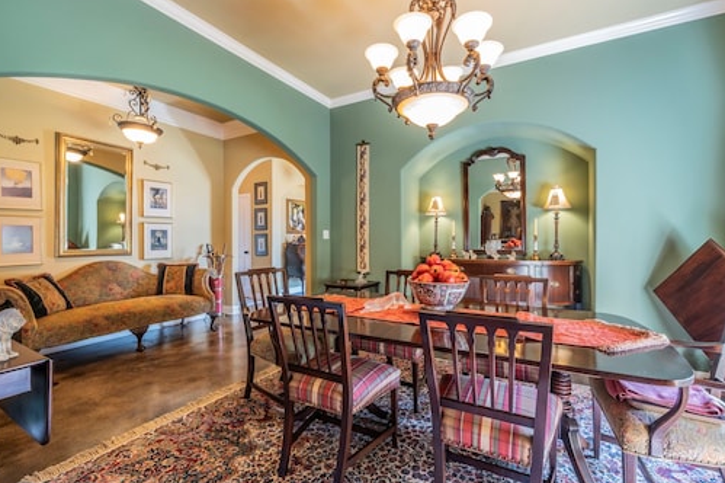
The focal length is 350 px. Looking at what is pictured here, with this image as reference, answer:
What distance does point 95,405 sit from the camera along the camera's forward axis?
267 centimetres

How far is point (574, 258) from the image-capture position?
3.83 metres

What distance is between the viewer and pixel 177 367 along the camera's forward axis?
3414mm

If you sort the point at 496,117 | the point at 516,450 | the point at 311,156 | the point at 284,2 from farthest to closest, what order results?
the point at 311,156 → the point at 496,117 → the point at 284,2 → the point at 516,450

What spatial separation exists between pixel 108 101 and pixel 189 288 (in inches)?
99.4

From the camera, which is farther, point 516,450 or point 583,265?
point 583,265

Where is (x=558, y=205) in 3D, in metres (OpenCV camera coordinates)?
(2.17, -0.39, 3.72)

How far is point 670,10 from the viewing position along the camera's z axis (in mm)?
2758

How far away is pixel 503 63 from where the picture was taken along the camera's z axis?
3.50 meters

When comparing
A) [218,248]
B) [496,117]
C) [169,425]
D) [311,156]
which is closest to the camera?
[169,425]

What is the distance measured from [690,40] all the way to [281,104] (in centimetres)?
379

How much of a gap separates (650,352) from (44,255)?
5.36 m

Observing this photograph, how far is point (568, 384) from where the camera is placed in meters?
1.61

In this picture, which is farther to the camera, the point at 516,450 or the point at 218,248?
the point at 218,248

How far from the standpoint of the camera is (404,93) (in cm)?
202

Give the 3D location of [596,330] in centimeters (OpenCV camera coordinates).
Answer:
(120, 46, 170)

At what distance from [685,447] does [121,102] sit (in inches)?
237

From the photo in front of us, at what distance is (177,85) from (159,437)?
104 inches

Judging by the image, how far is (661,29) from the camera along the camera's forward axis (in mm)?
2845

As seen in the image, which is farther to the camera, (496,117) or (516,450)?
(496,117)

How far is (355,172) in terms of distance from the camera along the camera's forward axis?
4.51 metres

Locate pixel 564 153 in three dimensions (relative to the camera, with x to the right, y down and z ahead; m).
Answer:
(2.33, -1.00, 3.88)

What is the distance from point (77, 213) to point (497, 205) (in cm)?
504
